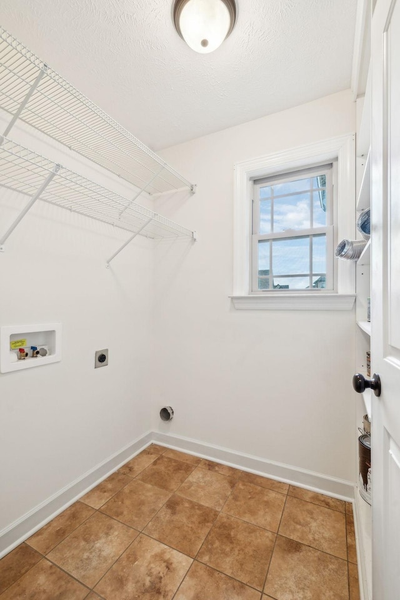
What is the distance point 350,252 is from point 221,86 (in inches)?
48.5

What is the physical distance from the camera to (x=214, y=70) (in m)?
1.49

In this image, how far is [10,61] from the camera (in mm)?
1345

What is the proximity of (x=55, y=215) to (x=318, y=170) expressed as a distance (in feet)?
5.64

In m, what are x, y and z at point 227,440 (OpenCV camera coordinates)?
(0.21, 1.04, 2.00)

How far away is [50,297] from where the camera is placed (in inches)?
60.4

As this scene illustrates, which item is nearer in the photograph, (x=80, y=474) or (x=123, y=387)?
(x=80, y=474)

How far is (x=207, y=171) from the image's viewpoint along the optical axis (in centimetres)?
210

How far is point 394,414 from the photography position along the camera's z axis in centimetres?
60

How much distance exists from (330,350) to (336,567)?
3.35 feet

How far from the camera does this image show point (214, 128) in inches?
79.6

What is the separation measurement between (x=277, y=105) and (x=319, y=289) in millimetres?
1246

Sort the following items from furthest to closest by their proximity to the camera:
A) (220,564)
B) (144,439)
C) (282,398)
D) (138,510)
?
(144,439) > (282,398) > (138,510) > (220,564)

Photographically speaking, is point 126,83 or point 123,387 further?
point 123,387

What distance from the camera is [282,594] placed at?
110 cm

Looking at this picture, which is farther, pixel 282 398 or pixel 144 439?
pixel 144 439

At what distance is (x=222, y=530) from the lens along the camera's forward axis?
1.40 meters

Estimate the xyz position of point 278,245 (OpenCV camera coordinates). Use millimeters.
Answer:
(566, -395, 1951)

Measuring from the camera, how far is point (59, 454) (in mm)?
1566

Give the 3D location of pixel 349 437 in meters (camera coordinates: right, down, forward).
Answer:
(0.90, 0.83, 1.63)

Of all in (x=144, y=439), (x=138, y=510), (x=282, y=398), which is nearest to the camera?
(x=138, y=510)

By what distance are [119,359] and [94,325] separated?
1.19ft

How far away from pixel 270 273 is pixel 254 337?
48 centimetres
